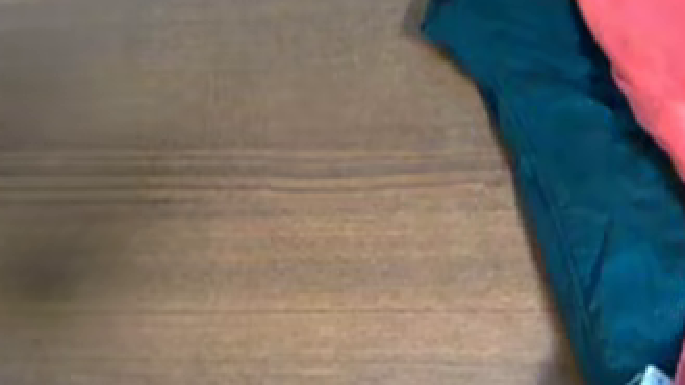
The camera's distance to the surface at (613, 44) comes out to 40.8 centimetres.
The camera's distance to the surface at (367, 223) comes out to 39.1 centimetres.
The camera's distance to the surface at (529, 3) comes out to 43.4 centimetres.
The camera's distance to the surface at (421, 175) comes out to 40.4 centimetres.
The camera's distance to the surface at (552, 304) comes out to 37.1 centimetres.
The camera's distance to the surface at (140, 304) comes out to 37.1 centimetres.
